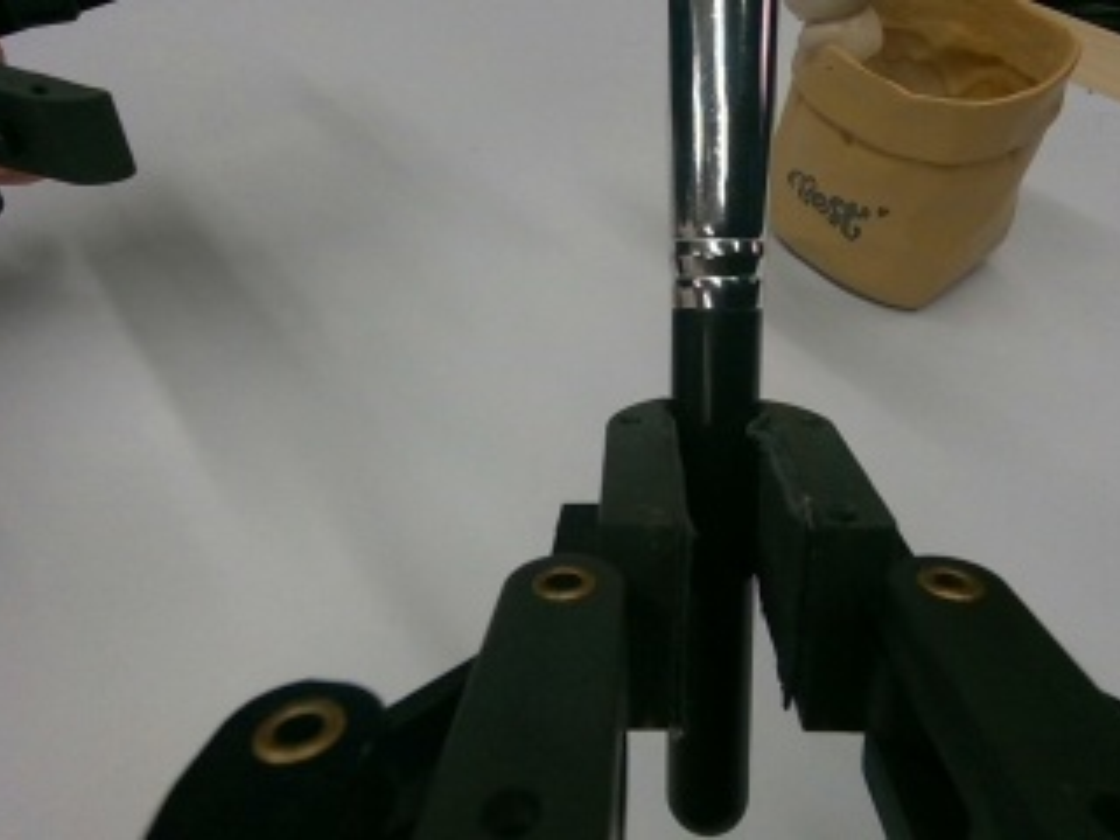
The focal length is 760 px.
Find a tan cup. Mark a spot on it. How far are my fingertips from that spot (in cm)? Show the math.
Where the fingertips would meet: pixel (709, 463), depth ≈ 11.2 cm
Tan cup: pixel (911, 131), depth ≈ 20.4 cm
Forward = object depth - fingertip depth = 20.4 - 11.2 = 9.2 cm
Right of the fingertips ≈ 6.2 cm
Down from the fingertips ≈ -8.4 cm
Straight-line distance = √(forward² + right² + down²) = √(9.2² + 6.2² + (-8.4)²) = 13.9 cm
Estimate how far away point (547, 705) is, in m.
0.053
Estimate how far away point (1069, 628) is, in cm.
18.7
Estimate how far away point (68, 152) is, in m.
0.165
